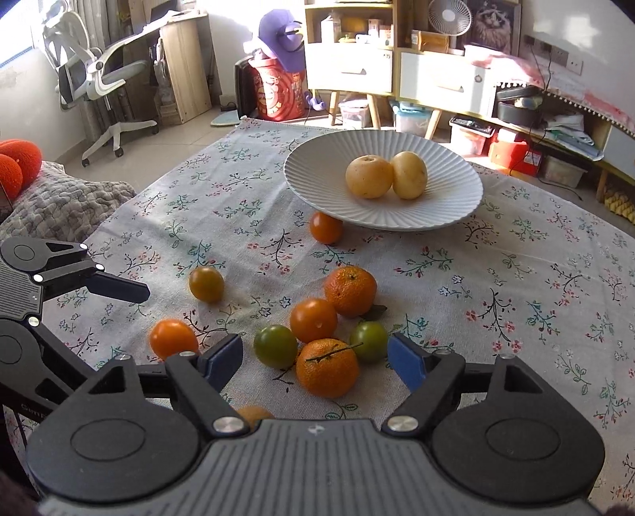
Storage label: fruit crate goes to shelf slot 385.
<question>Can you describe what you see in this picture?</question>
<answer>Black gripper jaws reach over a floral cloth scattered with small orange and green fruits, with a white plate holding two pale round items, and a sunlit room with furniture behind.</answer>
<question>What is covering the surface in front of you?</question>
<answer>It is covered by a pale cloth with a pattern of small flowers and leafy sprigs.</answer>
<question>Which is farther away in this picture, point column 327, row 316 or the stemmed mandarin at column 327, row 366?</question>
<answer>point column 327, row 316</answer>
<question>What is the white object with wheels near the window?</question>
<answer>It is an office chair.</answer>
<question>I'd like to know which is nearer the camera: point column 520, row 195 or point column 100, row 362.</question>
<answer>point column 100, row 362</answer>
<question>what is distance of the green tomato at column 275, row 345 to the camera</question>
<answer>~18.5 centimetres</answer>
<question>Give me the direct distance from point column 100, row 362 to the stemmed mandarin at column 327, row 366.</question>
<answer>~19.0 centimetres</answer>
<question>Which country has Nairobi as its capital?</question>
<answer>Kenya</answer>
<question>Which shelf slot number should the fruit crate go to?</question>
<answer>The fruit crate should go to shelf slot 385.</answer>
